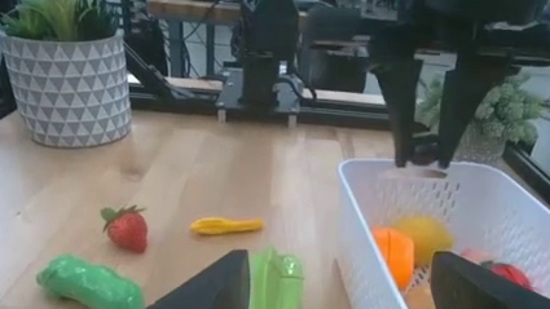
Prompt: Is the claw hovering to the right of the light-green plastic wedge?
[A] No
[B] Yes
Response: [B] Yes

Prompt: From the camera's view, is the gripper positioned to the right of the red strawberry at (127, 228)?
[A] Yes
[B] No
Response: [A] Yes

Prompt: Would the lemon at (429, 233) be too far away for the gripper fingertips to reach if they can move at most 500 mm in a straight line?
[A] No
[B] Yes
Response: [A] No

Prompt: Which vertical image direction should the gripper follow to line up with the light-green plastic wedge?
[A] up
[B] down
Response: [B] down

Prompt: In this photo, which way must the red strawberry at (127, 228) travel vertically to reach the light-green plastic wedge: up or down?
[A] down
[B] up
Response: [A] down

